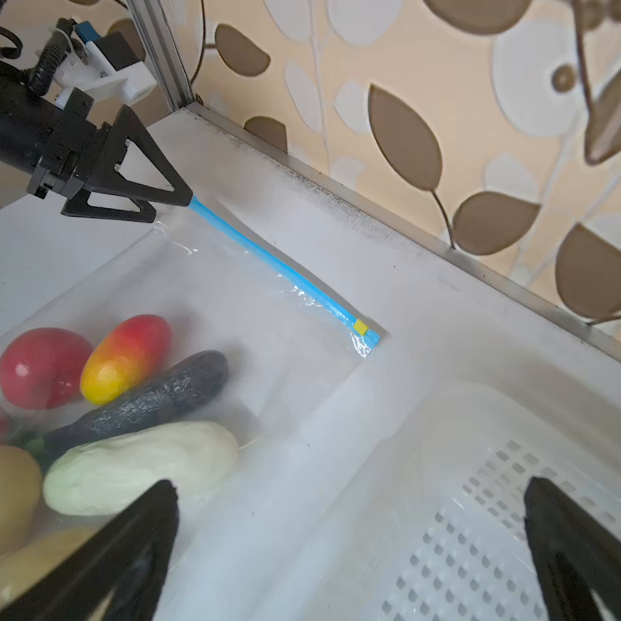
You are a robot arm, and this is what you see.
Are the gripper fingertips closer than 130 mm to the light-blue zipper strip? Nope
